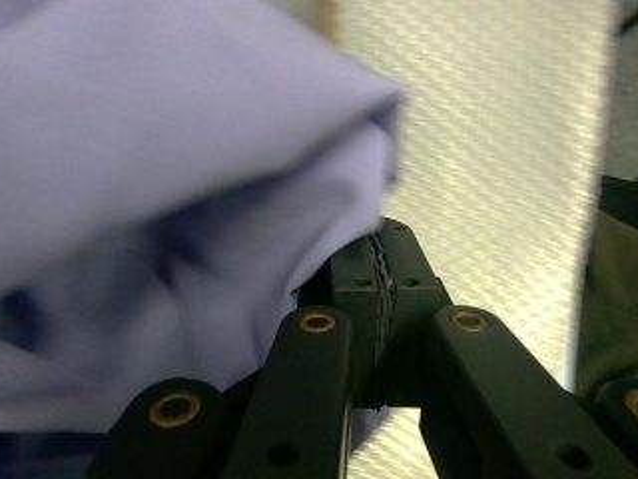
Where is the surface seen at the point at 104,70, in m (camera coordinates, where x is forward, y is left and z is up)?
(0.094, 0.046, 0.037)

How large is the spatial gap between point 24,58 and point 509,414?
113 mm

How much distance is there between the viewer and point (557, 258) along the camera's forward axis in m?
0.140

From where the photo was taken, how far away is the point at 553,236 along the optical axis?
0.141m

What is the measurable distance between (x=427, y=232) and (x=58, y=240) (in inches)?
4.11

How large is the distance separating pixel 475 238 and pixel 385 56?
0.073 m

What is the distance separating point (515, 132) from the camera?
0.149 m

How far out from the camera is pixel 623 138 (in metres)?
0.823

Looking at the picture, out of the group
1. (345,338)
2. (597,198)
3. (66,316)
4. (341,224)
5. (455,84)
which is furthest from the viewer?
(597,198)

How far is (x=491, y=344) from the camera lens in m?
0.067

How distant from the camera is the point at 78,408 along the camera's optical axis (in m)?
0.115

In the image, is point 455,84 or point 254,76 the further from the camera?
point 455,84

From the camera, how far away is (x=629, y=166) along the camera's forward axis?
80.8 centimetres

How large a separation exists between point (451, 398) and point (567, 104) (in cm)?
13.0

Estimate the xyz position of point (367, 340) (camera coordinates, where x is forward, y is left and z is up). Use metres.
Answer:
(0.080, -0.009, -0.019)

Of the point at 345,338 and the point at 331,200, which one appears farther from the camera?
the point at 331,200

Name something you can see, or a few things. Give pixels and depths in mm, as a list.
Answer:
- lilac garment (104, 180): 97 mm

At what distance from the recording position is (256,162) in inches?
3.87
